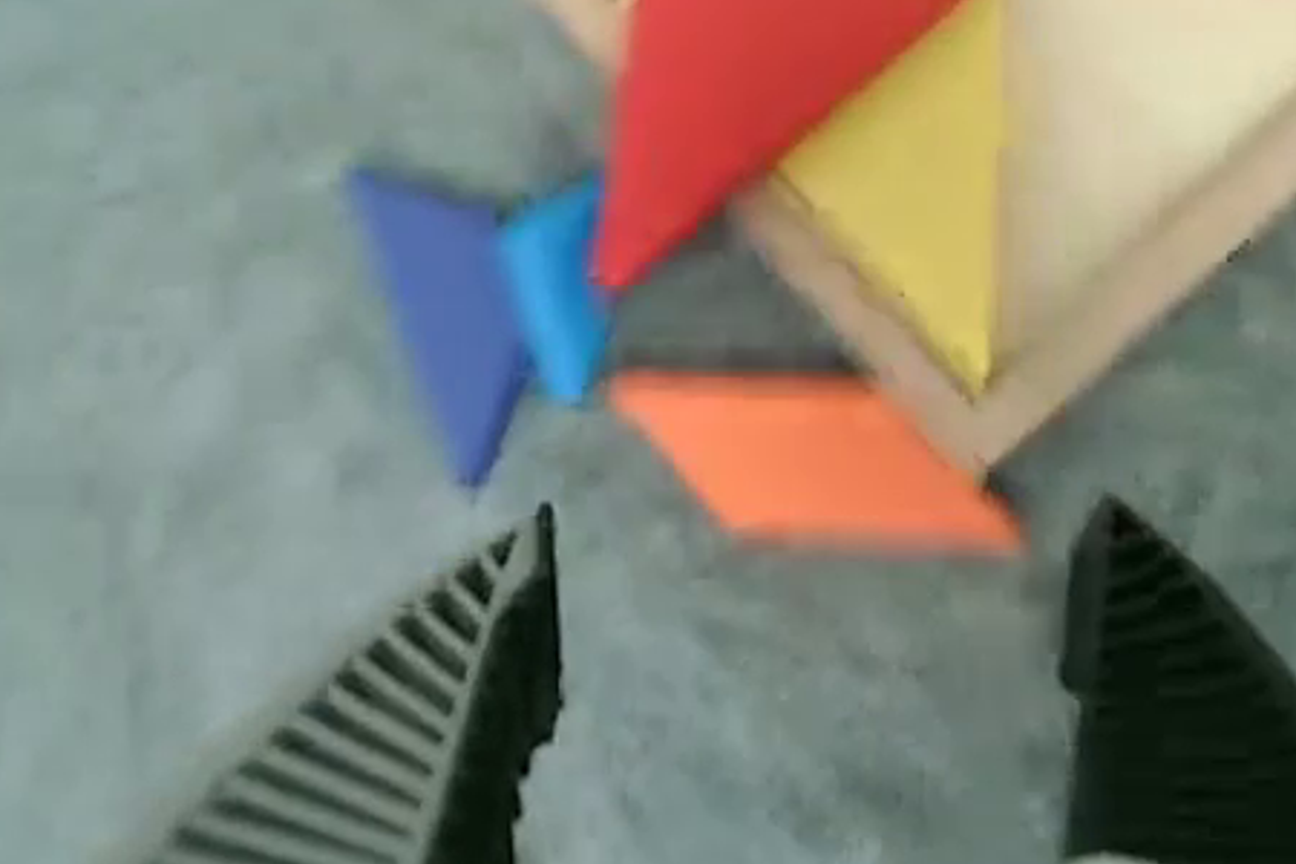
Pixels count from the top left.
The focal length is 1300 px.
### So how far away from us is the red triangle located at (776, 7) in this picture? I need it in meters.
Roughly 0.226 m.

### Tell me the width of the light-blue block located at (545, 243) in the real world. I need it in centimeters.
Roughly 1.5 cm.

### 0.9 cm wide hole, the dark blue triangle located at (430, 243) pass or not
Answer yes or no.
No.

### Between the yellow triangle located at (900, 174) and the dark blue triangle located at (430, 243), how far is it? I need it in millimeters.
Roughly 88 mm.

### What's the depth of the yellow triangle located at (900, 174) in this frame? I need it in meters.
Roughly 0.226 m.

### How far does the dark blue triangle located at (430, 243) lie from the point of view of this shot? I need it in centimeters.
Roughly 24.4 cm.

